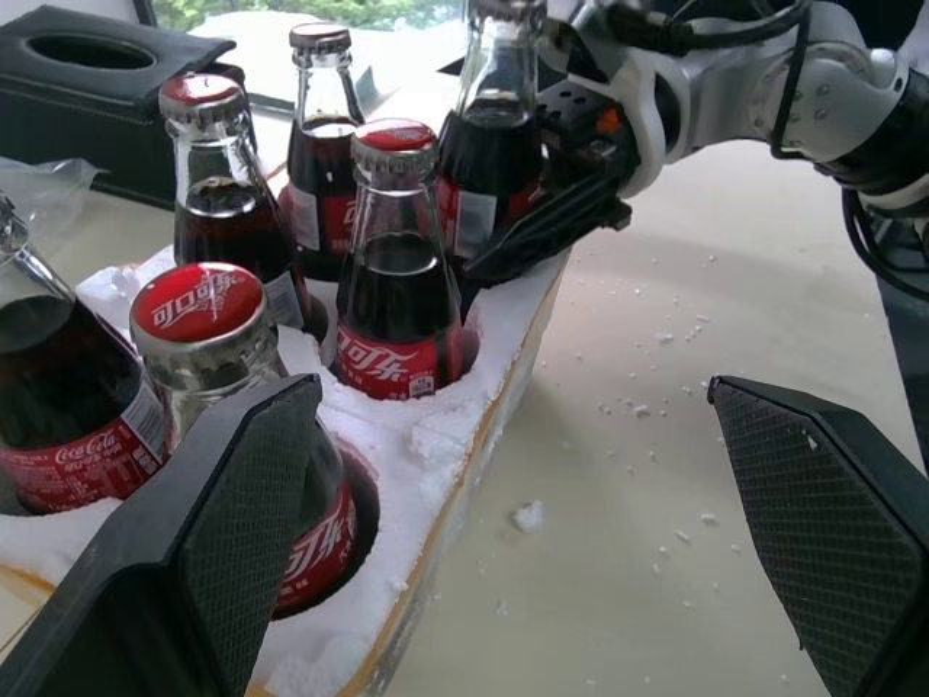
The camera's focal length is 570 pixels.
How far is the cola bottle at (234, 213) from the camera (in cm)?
21.5
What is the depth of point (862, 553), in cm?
6.4
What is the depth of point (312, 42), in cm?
24.3
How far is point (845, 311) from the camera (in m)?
0.422
